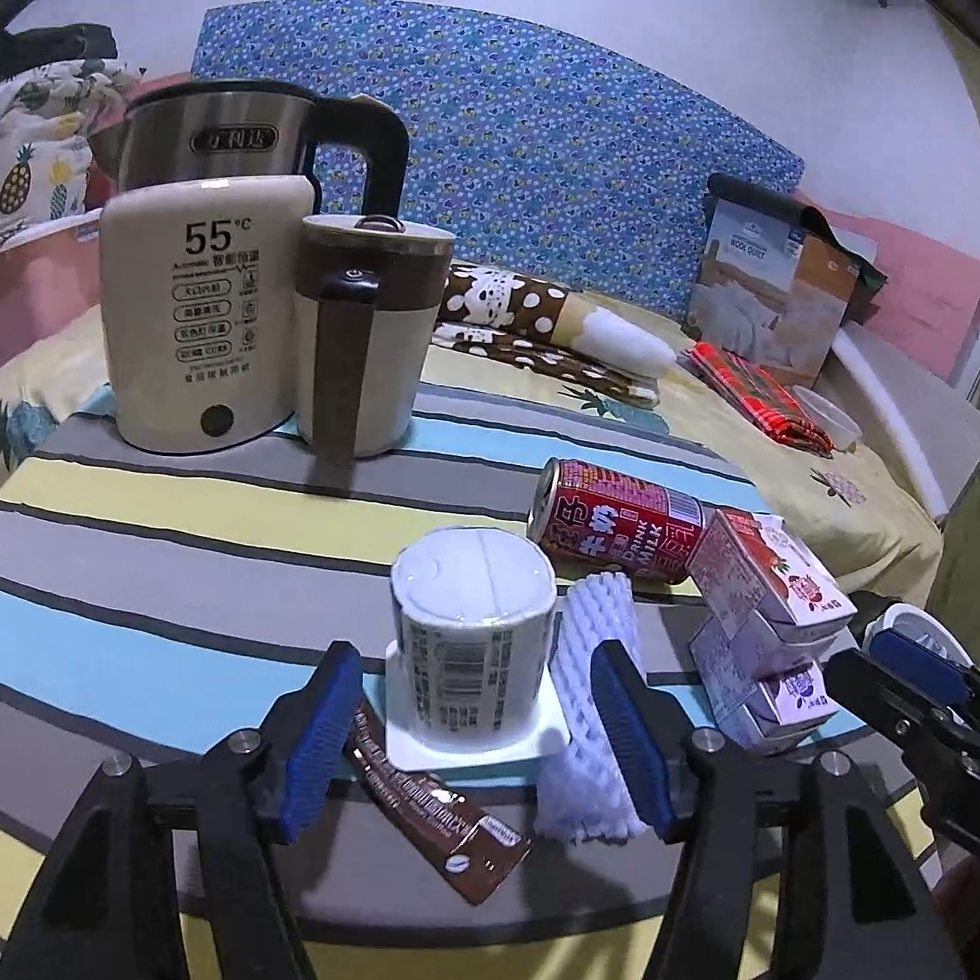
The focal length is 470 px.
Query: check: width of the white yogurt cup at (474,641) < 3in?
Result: yes
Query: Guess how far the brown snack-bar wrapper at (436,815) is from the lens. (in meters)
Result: 0.125
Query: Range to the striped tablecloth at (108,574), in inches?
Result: 6.4
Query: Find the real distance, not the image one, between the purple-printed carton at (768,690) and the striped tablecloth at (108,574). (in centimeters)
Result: 29.4
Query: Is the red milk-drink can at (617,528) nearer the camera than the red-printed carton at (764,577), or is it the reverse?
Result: red-printed carton
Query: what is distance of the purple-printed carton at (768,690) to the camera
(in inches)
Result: 6.3
